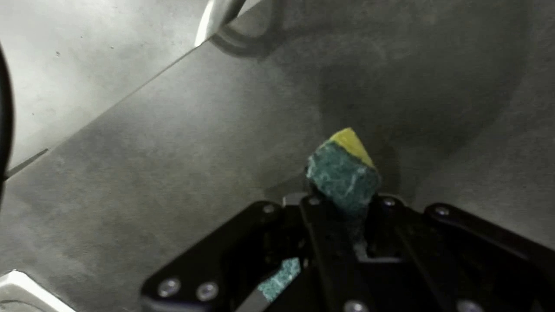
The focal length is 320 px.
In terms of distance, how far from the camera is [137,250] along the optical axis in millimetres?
258

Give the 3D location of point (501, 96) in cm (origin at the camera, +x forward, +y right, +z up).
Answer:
(17.8, 12.5, 3.3)

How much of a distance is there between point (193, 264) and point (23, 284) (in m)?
0.29

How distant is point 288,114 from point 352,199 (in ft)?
0.25

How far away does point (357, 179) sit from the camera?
0.14m

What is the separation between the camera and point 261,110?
0.19 m

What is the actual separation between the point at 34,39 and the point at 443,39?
1.35 m

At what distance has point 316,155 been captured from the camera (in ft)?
0.46

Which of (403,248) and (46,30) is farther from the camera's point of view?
(46,30)

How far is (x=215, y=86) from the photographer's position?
189 mm

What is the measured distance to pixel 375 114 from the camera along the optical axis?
7.45 inches

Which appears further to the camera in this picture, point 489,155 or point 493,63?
point 489,155

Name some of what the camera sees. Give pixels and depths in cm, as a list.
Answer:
- sponge (344, 175): 13.5 cm

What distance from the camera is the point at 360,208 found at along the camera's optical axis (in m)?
0.14

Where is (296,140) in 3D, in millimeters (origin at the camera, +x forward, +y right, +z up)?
(202, 12, 10)

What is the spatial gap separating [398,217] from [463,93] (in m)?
0.10

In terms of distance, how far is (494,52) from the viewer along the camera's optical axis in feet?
0.55

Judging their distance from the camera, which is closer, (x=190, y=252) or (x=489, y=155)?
(x=190, y=252)
